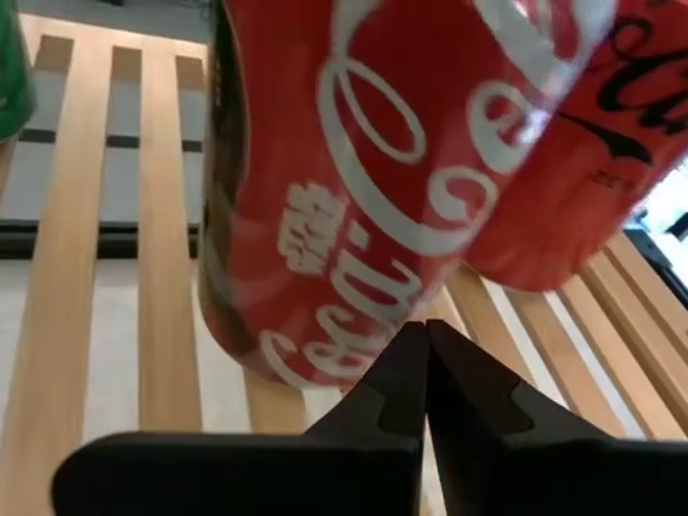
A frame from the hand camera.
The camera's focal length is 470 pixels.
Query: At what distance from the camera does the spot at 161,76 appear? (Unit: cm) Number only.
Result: 21.8
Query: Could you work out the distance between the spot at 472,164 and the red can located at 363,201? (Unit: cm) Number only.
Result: 2.0
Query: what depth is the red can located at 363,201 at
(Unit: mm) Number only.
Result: 83
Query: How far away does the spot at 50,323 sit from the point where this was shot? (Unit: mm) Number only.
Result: 130
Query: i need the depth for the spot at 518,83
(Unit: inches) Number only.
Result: 2.7
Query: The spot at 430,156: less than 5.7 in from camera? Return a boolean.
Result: true
